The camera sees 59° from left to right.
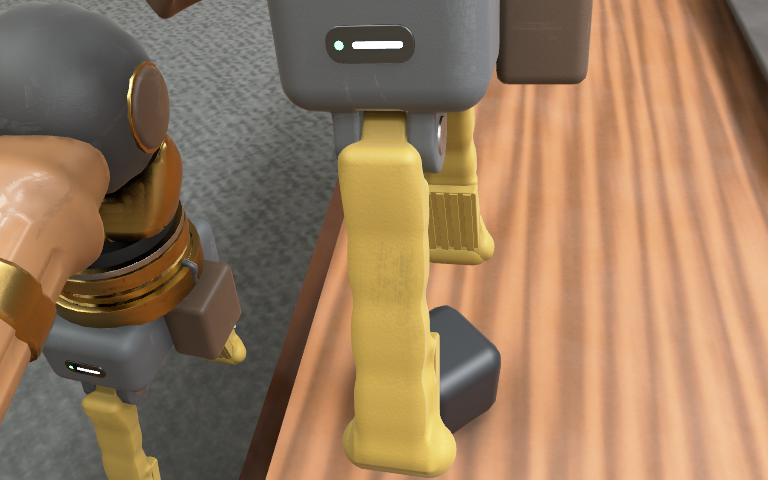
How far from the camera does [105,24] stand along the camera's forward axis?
240mm

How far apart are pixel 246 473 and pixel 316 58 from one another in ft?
1.04

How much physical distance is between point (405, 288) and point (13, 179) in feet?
0.39

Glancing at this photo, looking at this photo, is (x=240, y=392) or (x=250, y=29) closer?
(x=240, y=392)

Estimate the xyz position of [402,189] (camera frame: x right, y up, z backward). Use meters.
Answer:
(0.004, 0.011, -0.153)

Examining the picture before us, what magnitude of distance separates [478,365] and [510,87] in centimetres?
35.6

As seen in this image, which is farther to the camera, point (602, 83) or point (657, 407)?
point (602, 83)

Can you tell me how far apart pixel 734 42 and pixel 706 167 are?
225mm

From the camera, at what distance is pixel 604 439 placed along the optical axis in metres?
0.36

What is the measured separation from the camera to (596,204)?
0.50 m

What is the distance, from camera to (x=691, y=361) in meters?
0.39

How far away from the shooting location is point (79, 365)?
29.2 cm

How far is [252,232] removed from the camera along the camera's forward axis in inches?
64.14

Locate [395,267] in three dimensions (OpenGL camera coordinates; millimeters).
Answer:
(3, -7, -165)

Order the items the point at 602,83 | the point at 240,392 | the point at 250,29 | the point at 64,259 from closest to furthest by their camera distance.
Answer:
1. the point at 64,259
2. the point at 602,83
3. the point at 240,392
4. the point at 250,29

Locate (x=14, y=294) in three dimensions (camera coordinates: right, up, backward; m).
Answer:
(-0.101, -0.015, -0.187)

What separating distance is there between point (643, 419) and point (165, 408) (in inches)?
42.48

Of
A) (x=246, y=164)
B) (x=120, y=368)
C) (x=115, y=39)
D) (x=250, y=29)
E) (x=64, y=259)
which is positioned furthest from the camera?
(x=250, y=29)

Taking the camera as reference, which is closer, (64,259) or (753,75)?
(64,259)

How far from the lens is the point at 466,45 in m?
0.14

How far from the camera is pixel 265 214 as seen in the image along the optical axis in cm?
167.7

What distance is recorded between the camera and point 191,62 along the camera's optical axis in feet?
7.41

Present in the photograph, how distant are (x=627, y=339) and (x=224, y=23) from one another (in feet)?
7.67
